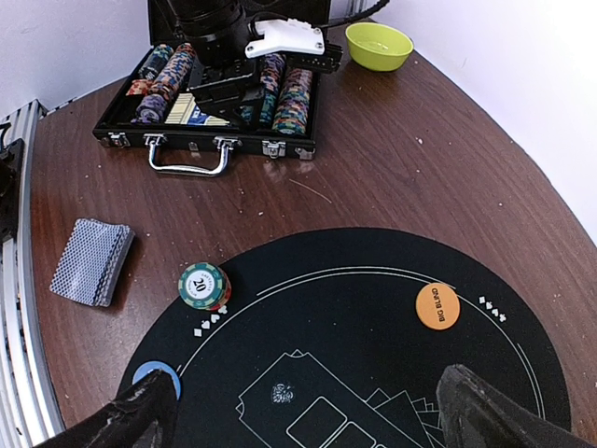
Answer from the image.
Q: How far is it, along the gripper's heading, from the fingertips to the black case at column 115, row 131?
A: About 11.8 in
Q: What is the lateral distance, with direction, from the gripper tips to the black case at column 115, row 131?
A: 9.5 in left
